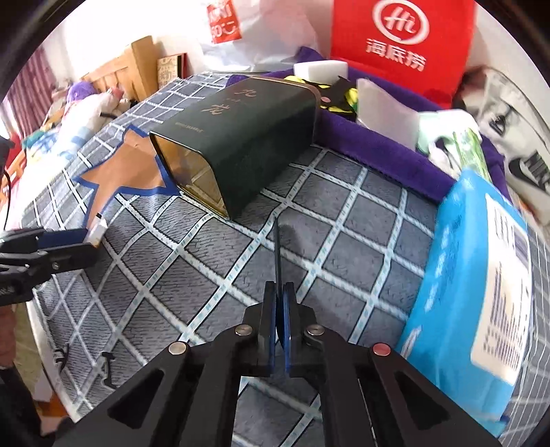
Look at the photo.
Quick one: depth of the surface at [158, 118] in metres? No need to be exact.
Its depth is about 0.24m.
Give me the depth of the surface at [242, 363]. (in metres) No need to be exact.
0.07m from the camera.
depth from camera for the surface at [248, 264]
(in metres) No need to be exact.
That's 0.14m.
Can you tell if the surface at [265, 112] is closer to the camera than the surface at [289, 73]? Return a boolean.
true
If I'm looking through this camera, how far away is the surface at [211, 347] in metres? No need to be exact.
Estimated at 0.07m.
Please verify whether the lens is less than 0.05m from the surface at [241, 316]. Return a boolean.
false
